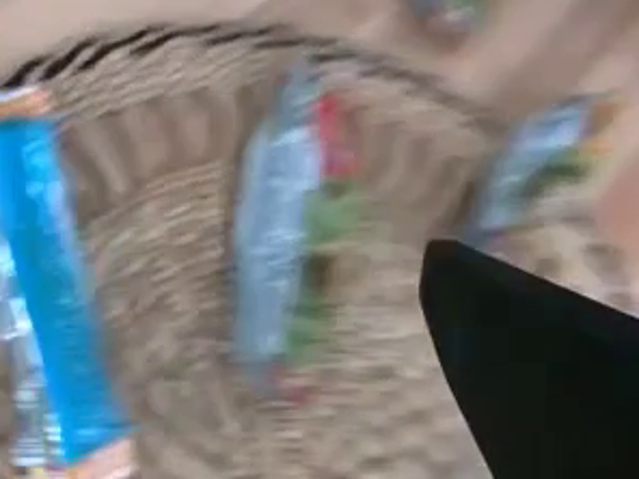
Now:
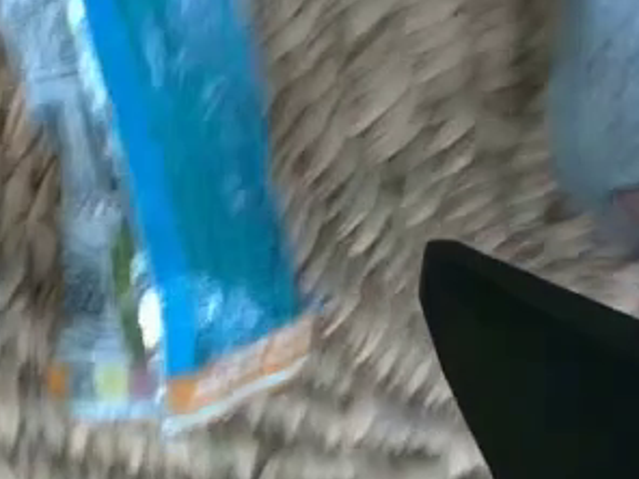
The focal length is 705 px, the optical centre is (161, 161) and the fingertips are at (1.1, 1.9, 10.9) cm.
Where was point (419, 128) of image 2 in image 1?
[179, 348]
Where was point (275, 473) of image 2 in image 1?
out of view
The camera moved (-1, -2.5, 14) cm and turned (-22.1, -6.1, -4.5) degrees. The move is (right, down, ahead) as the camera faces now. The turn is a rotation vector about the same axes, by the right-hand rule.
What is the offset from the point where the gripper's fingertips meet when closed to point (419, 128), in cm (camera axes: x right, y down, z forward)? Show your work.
Match in image 1: (179, 348)
Lens distortion: small
Without the rotation = (179, 348) rotated by (22.1, 6.1, 4.5) degrees = (250, 76)
Shift in x = 250 − 419 = -169 px
Pixels from centre = 250 − 161 = 89 px
Depth = (focal length × move right − pixels from centre × move ahead) / shift = (705 × (-1) − 89 × 14) / (-169) = (-705 − 1246) / (-169) = -1951 / (-169) = 11.5 cm
Right of the camera = (x − centre x) × depth / focal length = (419 − 161) × 11.5 / 705 = 4.2 cm
Down from the camera = (y − centre y) × depth / focal length = (128 − 161) × 11.5 / 705 = -0.5 cm
From the fingertips = (right, down, depth) − fingertips = (4.2, -0.5, 11.5) − (1.1, 1.9, 10.9) = (3.1, -2.4, 0.6) cm
Between the fingers? no
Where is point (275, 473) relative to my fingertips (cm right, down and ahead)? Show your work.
Match in image 1: out of view, so can't triangulate
Depth ≈ 12.2 cm
Right of the camera = (x − centre x) × depth / focal length = (275 − 161) × 12.2 / 705 = 2.0 cm
Down from the camera = (y − centre y) × depth / focal length = (473 − 161) × 12.2 / 705 = 5.4 cm
From the fingertips = (right, down, depth) − fingertips = (2.0, 5.4, 12.2) − (1.1, 1.9, 10.9) = (0.9, 3.5, 1.3) cm
Between the fingers? no
